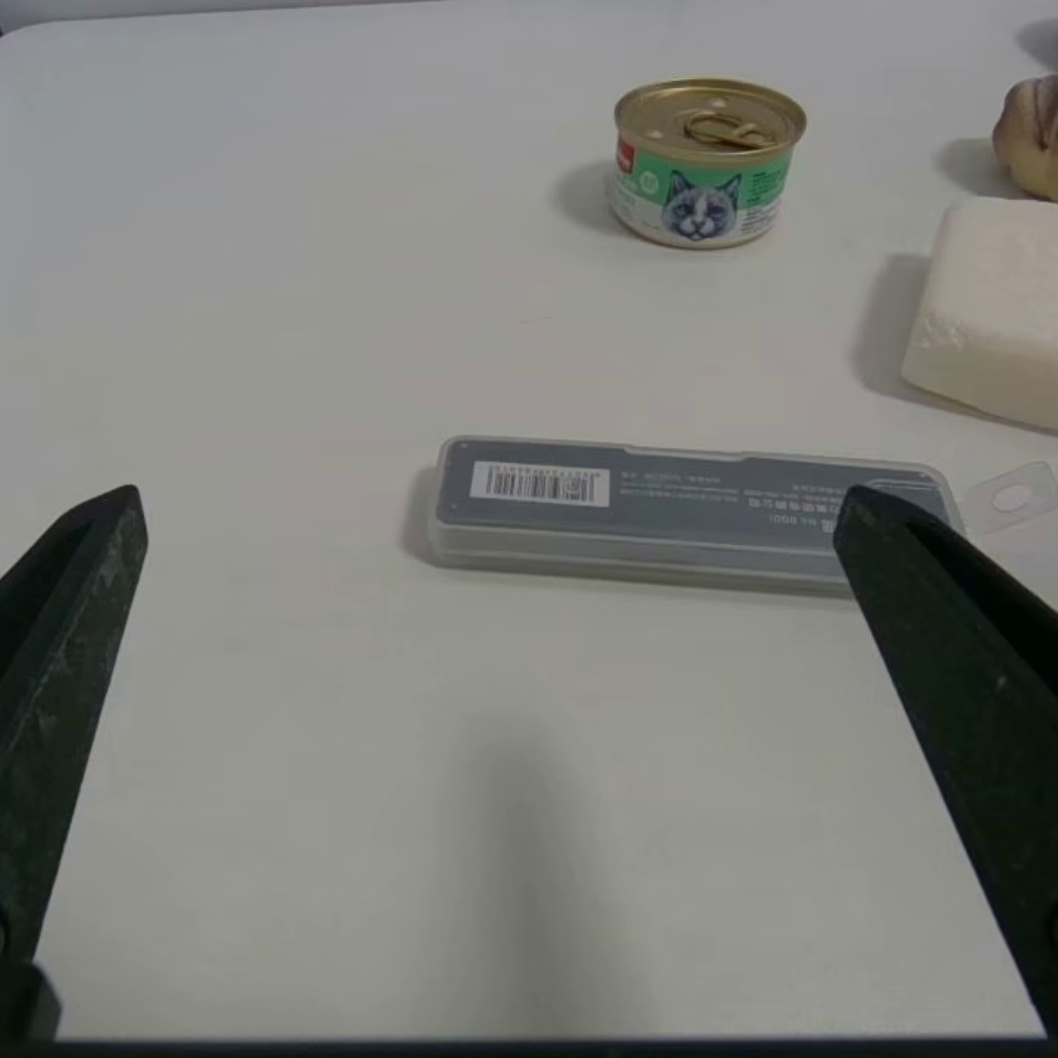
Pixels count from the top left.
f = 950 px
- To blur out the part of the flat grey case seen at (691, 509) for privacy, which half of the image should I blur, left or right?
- right
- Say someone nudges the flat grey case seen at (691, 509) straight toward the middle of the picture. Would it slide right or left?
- left
